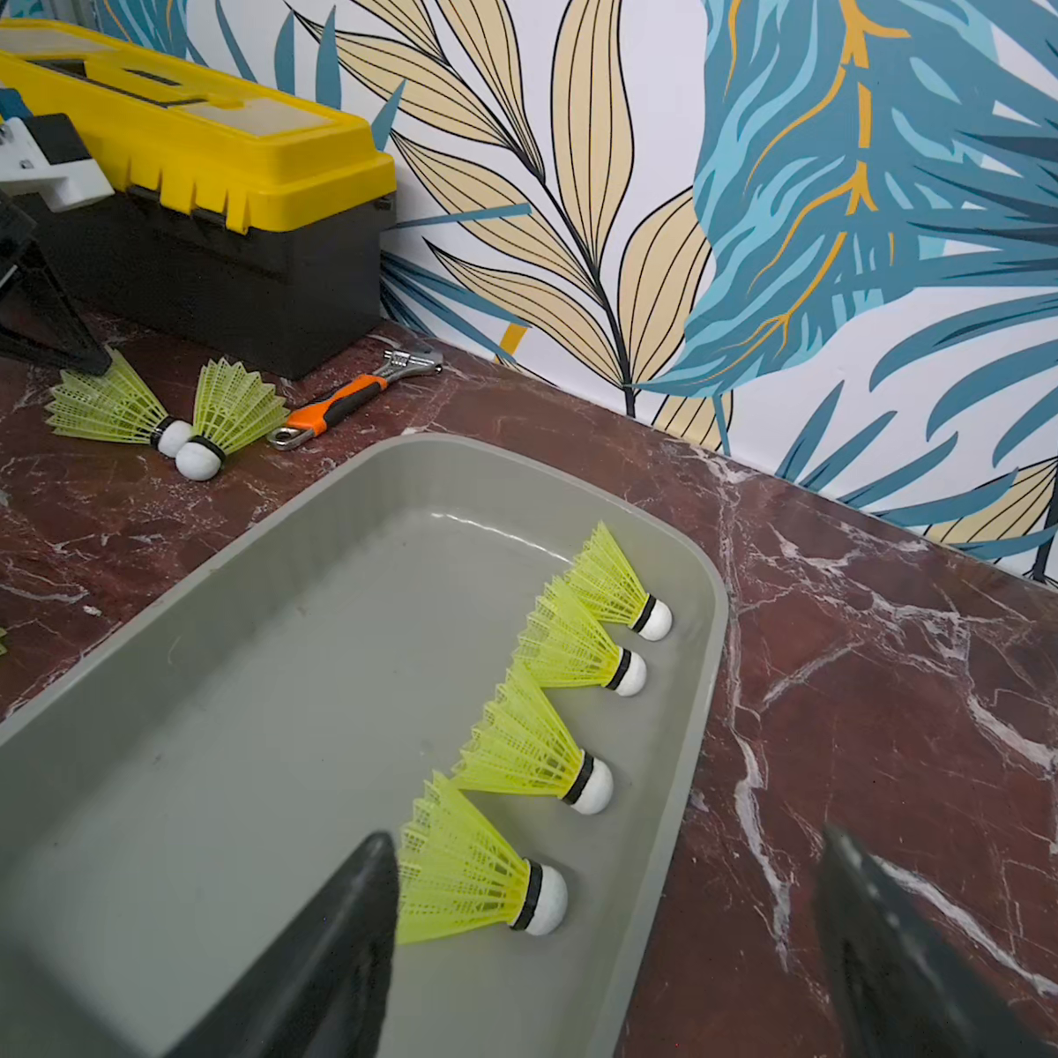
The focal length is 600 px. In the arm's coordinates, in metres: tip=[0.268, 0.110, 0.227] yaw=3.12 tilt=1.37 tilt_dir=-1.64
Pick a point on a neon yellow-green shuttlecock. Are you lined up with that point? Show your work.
Neon yellow-green shuttlecock: at (569, 651)
Where the gripper would land, going straight down: below the image
Offset right in the image ≈ 0.013 m
Offset up in the image ≈ 0.176 m
Image right, in the arm's axes = (cos(yaw), sin(yaw)) = (cos(3.12), sin(3.12)) = (-1.000, 0.022)
Image up, in the arm's axes = (-sin(yaw), cos(yaw)) = (-0.022, -1.000)
Move = offset right · image right + offset up · image up = 0.013 · (-1.000, 0.022) + 0.176 · (-0.022, -1.000) = (-0.017, -0.176) m
Goal = tip + move = (0.268, 0.110) + (-0.017, -0.176) = (0.251, -0.066) m
Distance to move = √((-0.017)² + (-0.176)²) = 0.177 m
Lined up (within 0.02 m)? 0.177 ≥ 0.02, so no
